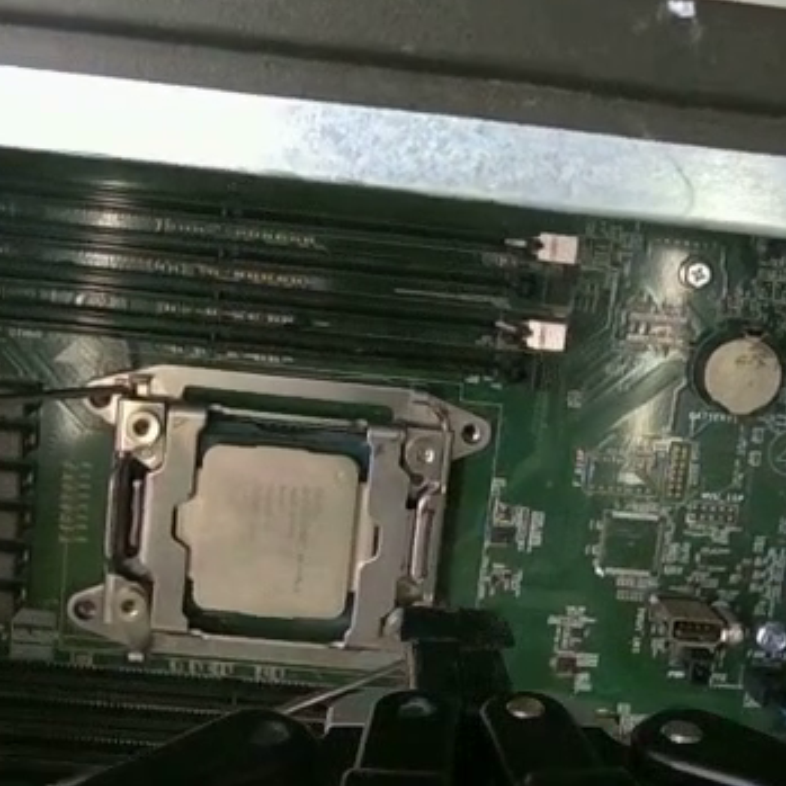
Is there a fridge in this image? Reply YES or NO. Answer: NO
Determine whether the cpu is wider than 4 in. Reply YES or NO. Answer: NO
